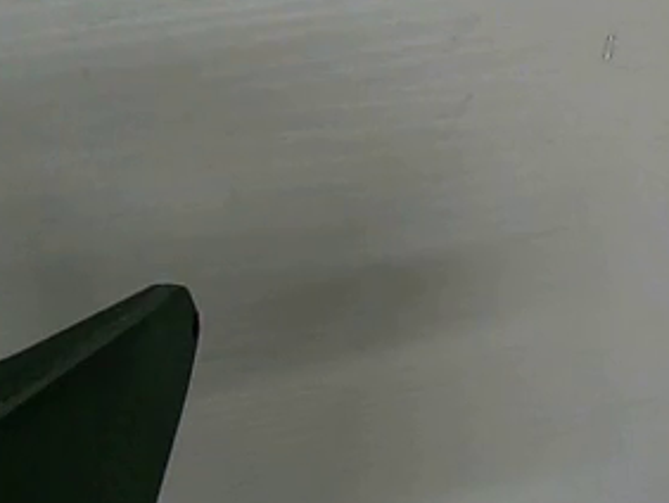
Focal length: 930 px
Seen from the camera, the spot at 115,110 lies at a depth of 20.7cm.
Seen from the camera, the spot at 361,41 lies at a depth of 21.1cm.
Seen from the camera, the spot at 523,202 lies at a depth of 23.5cm.
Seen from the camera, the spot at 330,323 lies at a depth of 23.8cm.
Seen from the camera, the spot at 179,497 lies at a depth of 25.0cm.
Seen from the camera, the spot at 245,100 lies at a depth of 21.2cm.
